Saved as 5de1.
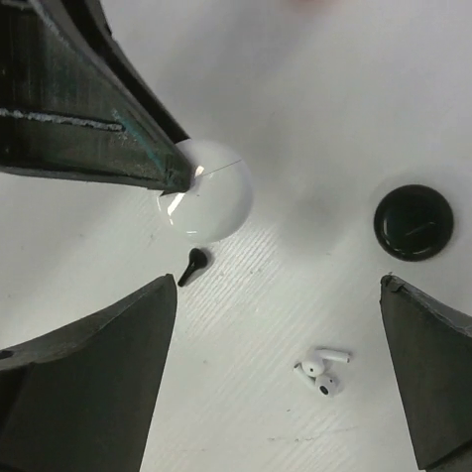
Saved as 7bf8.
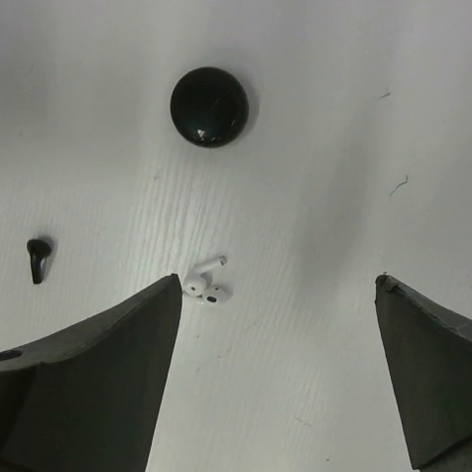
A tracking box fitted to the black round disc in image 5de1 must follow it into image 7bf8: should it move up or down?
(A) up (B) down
(A) up
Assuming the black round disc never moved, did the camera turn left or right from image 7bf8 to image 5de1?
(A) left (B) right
(A) left
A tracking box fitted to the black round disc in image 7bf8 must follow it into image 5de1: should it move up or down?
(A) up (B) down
(B) down
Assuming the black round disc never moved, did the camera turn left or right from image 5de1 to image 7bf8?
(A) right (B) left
(A) right
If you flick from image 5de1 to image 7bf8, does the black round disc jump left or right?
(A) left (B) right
(A) left
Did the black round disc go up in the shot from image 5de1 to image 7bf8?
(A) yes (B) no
(A) yes
